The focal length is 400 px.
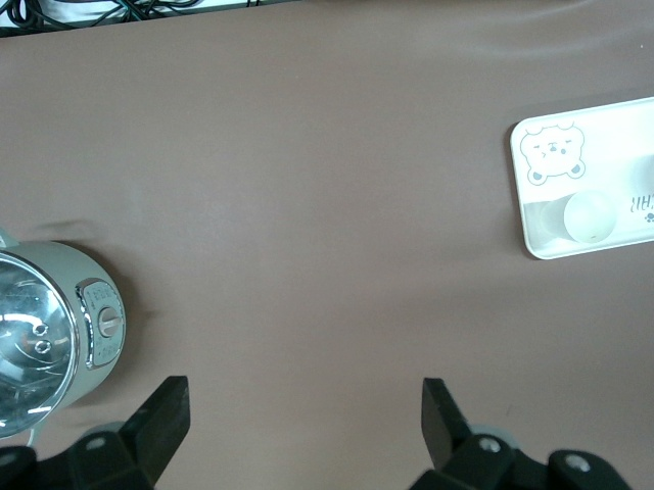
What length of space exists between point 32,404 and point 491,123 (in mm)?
765

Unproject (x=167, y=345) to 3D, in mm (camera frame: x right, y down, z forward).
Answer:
(-259, 153, 625)

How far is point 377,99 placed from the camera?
2.007ft

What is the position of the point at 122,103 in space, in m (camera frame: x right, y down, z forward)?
(-0.321, -0.225, 0.606)

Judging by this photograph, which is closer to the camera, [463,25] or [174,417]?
[174,417]

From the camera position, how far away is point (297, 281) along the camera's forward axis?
623 mm

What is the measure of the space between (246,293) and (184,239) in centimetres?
12.9

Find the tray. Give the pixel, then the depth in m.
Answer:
(573, 143), 0.616 m

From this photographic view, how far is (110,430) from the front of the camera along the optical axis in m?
0.115

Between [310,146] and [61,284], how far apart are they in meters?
0.387

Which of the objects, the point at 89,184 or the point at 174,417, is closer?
the point at 174,417

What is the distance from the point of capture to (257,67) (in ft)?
1.990

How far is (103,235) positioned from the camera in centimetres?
61.5

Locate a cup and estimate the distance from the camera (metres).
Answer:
[590,216], 0.543 metres

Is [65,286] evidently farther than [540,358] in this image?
No

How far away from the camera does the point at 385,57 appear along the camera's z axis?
60.9 centimetres

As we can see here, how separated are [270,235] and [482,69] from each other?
0.420 m

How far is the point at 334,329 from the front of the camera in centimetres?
62.8

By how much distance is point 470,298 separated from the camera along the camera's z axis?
2.063ft
